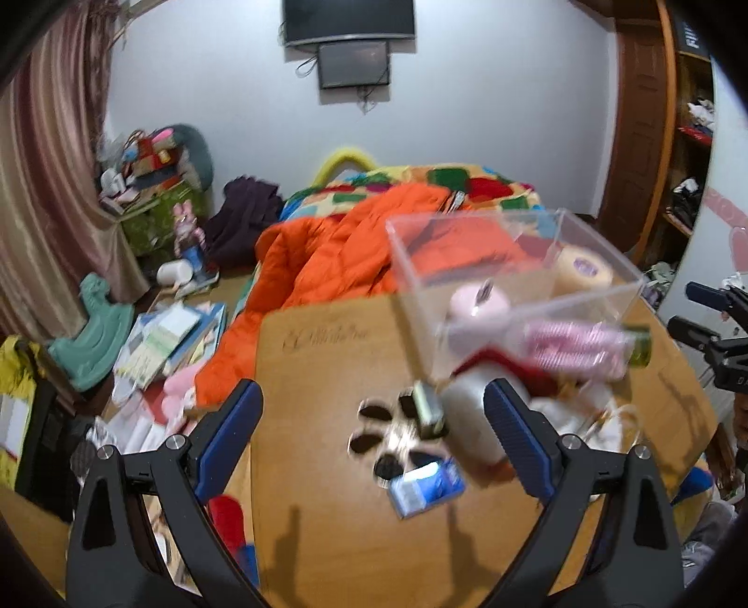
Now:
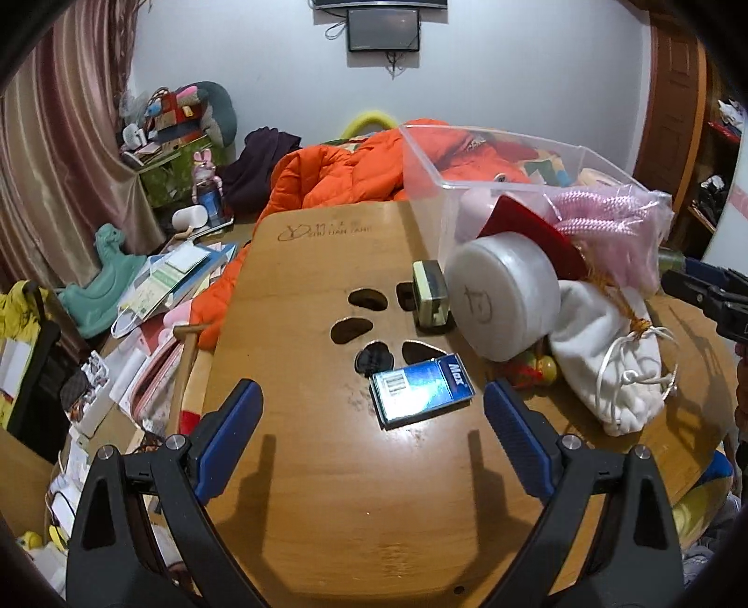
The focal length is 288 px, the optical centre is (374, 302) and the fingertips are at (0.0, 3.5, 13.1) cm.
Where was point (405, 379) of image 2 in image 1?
[414, 484]
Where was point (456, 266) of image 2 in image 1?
[448, 398]
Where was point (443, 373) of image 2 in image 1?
[443, 474]
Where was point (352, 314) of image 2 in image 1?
[364, 429]
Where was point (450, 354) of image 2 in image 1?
[447, 458]
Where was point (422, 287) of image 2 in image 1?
[422, 409]
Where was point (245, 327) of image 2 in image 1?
[272, 443]
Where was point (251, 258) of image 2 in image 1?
[262, 369]
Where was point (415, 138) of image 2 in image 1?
[402, 239]
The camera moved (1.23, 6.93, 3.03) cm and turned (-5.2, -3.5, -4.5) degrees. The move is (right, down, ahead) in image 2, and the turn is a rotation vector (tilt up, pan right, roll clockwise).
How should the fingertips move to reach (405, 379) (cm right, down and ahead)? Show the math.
Same point in image 1: (414, 484)
Lens distortion: too large to triangulate
Estimated depth ~ 14.4 cm
Right of the camera ~ 1.6 cm
Down from the camera ~ 4.0 cm
From the fingertips = (right, down, depth) - fingertips = (1.6, 4.0, 14.4) - (0.0, 3.5, 13.1) = (1.6, 0.5, 1.3) cm
Between the fingers? maybe
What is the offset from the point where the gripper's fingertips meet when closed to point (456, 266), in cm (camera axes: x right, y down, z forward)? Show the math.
Same point in image 1: (448, 398)
Lens distortion: too large to triangulate
Estimated depth ~ 14.6 cm
Right of the camera ~ 4.3 cm
Down from the camera ~ -1.9 cm
From the fingertips = (right, down, depth) - fingertips = (4.3, -1.9, 14.6) - (0.0, 3.5, 13.1) = (4.3, -5.4, 1.5) cm
Between the fingers? no
